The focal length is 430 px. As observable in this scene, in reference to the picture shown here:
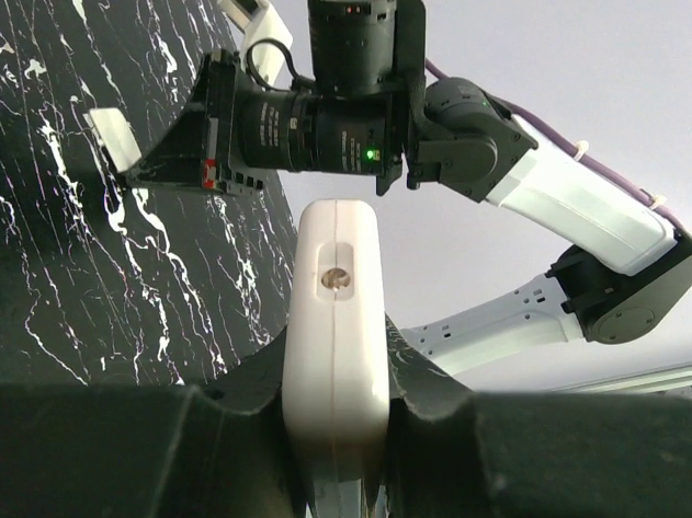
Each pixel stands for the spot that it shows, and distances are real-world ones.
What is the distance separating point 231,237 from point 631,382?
766mm

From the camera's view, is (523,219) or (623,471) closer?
(623,471)

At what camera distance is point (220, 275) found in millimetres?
450

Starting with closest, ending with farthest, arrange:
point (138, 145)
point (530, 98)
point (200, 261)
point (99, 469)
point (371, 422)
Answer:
point (99, 469), point (371, 422), point (138, 145), point (200, 261), point (530, 98)

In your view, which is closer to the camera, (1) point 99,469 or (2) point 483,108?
(1) point 99,469

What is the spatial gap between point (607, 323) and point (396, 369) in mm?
393

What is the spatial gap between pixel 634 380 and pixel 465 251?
1.309 ft

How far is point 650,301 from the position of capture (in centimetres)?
38.3

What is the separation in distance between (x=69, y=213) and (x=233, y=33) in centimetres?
55.6

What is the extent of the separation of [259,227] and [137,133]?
236mm

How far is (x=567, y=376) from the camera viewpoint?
0.815m

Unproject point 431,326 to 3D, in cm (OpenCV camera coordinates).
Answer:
(9.7, 7.8, 48.7)

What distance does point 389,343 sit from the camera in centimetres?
10.8

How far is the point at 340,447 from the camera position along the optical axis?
0.063 meters

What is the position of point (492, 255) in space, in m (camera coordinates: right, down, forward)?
(0.269, -0.006, 0.782)

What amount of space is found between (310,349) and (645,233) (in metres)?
0.383

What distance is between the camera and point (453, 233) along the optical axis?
2.571 feet

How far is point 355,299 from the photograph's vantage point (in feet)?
0.241

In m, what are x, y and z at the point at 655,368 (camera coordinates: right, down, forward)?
(0.578, 0.205, 0.787)

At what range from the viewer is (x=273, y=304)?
1.861ft

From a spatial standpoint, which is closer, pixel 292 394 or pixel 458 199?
pixel 292 394

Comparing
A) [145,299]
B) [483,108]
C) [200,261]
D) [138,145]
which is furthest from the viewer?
[200,261]

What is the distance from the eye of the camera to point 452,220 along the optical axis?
0.779 meters
